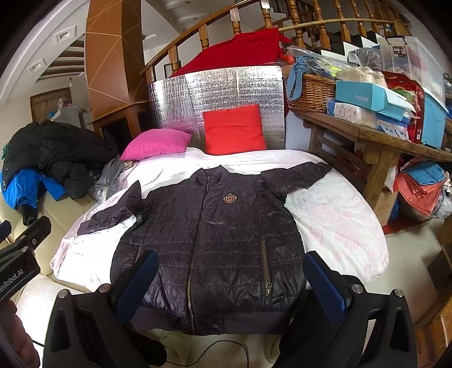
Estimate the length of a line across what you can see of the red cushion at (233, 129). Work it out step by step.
True size: about 39.3 cm
Edge pixels: (204, 134), (262, 126)
Size in the image = sqrt((262 - 204)^2 + (134 - 126)^2) = 59 px
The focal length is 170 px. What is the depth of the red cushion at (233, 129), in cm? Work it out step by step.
Distance = focal length * true size / size in the image = 170 * 39.3 / 59 = 113.2 cm
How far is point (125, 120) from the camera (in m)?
0.965
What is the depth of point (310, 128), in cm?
117.6
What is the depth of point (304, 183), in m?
0.597
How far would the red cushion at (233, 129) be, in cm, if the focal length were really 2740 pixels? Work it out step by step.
Distance = focal length * true size / size in the image = 2740 * 39.3 / 59 = 1825.1 cm
